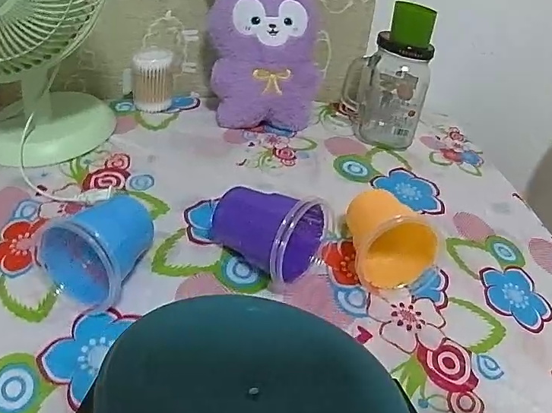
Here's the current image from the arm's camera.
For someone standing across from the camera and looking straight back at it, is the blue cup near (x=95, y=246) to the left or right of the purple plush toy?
Right
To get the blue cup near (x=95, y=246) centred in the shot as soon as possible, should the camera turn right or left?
Left
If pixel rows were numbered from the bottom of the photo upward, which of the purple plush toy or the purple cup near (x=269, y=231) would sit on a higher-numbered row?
The purple plush toy
